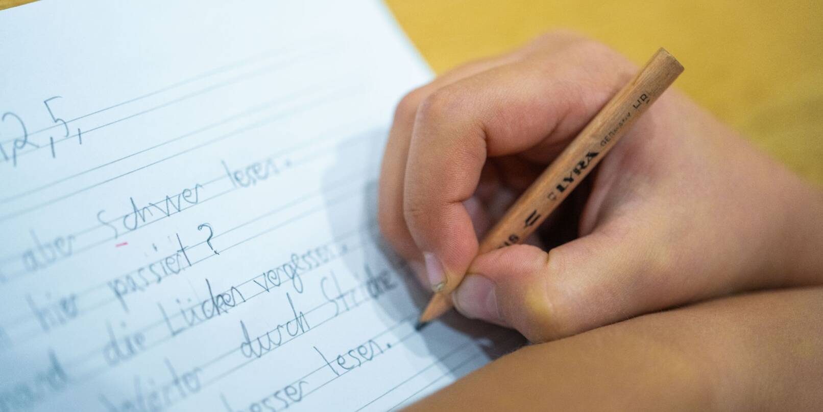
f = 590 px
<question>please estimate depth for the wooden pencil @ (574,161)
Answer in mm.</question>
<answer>158 mm</answer>
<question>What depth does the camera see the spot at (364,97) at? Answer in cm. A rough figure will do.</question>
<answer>19 cm</answer>
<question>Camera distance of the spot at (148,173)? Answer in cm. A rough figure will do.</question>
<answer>15 cm</answer>
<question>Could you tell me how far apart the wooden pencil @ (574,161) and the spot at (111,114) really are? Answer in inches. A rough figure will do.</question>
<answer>5 in</answer>
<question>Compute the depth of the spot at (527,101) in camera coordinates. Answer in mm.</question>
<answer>161 mm</answer>
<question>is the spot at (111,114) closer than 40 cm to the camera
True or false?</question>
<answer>true</answer>
